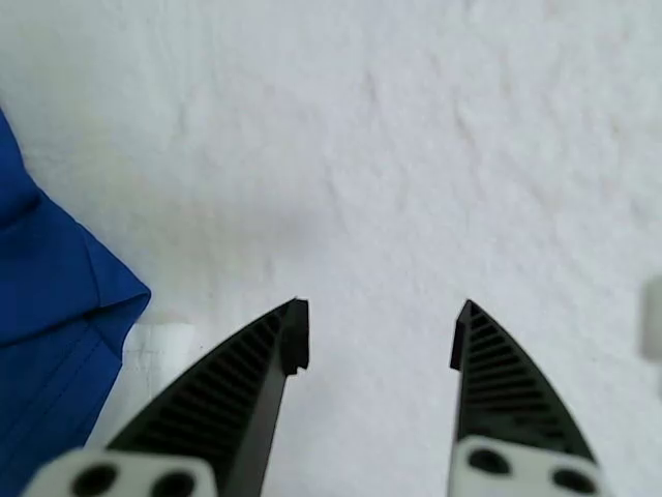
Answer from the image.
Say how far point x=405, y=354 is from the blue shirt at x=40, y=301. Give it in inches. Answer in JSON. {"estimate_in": 5.6}
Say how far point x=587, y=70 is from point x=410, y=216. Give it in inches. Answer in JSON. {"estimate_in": 3.3}
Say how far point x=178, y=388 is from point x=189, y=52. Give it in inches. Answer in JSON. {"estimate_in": 5.8}
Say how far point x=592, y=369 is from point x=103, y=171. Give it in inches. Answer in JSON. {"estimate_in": 8.4}
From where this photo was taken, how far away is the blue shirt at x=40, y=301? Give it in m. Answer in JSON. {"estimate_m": 0.178}
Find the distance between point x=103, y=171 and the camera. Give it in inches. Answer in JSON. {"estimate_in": 7.8}
